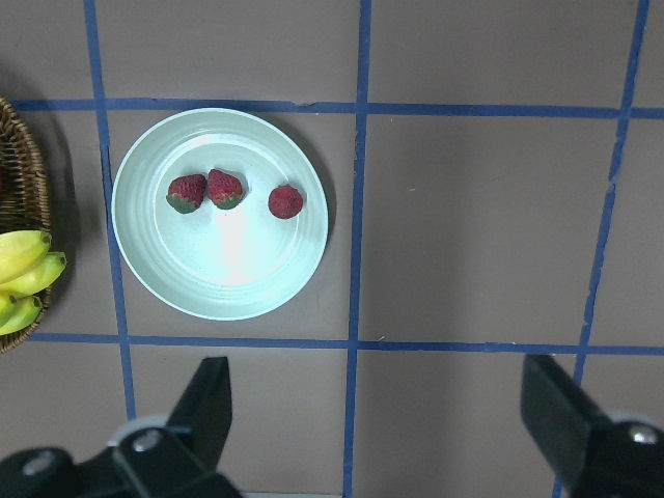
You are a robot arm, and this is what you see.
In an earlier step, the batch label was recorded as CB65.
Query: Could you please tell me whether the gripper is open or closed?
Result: The gripper is open.
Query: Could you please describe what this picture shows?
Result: A pale green plate holding three red berry-like fruits sits on a grey surface marked with a grid of blue lines, with a wicker basket containing bananas at the left edge and dark gripper fingers at the bottom.
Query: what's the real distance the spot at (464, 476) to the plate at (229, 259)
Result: 35.9 centimetres.
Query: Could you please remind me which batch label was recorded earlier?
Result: The batch label recorded earlier was CB65.
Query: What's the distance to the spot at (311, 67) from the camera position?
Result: 43.5 centimetres.
